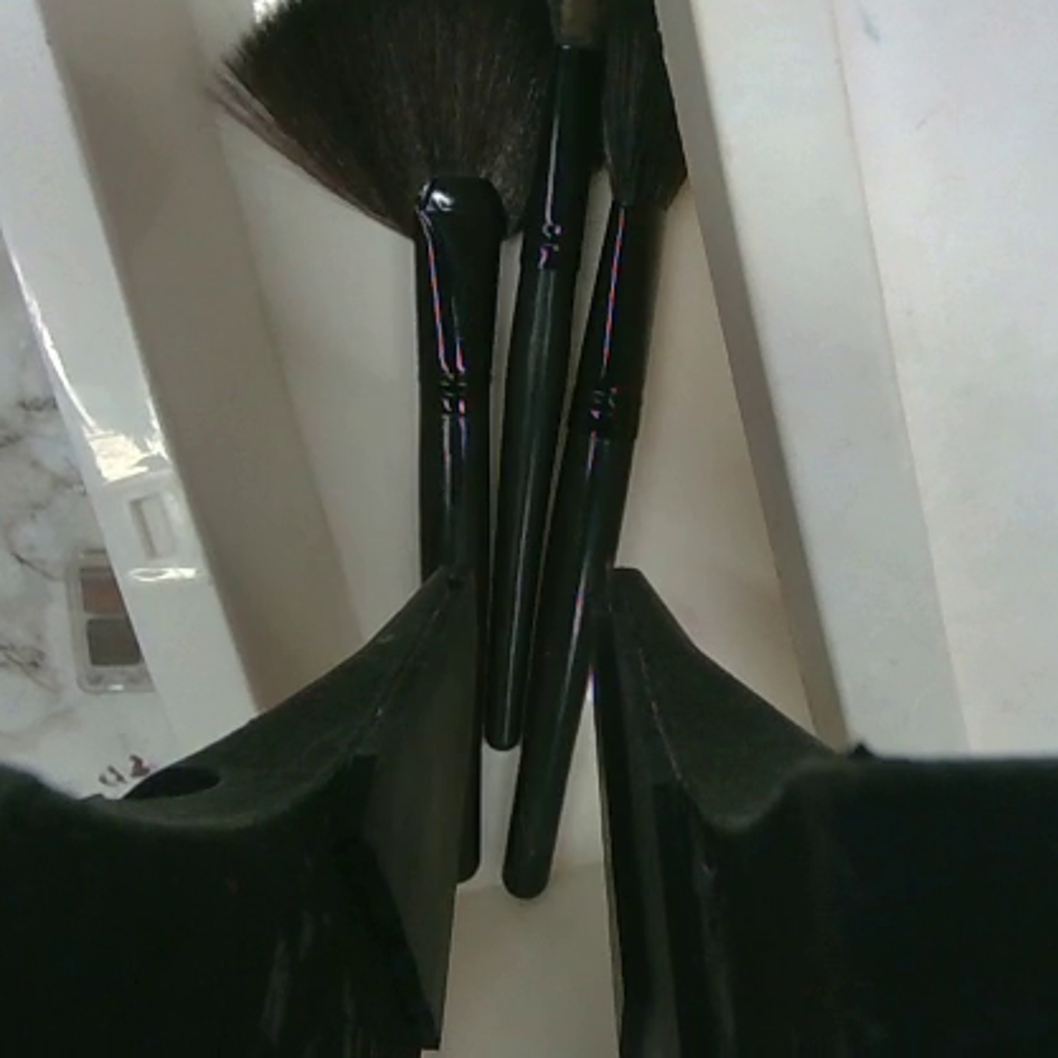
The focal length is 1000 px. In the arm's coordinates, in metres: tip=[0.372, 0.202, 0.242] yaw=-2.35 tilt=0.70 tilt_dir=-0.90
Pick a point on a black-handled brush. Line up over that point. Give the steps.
Black-handled brush: pixel (640, 125)
Going straight down, the gripper lands at: (525, 512)
Gap right in the image ≈ 0.022 m
Gap up in the image ≈ 0.072 m
Image right, in the arm's axes = (cos(yaw), sin(yaw)) = (cos(-2.35), sin(-2.35)) = (-0.703, -0.711)
Image up, in the arm's axes = (-sin(yaw), cos(yaw)) = (0.711, -0.703)
Move = gap right · image right + gap up · image up = 0.022 · (-0.703, -0.711) + 0.072 · (0.711, -0.703) = (0.036, -0.066) m
Goal = tip + move = (0.372, 0.202) + (0.036, -0.066) = (0.408, 0.136) m
Distance to move = √(0.036² + (-0.066)²) = 0.075 m
Lined up before the move (within 0.02 m)? 0.075 ≥ 0.02, so no
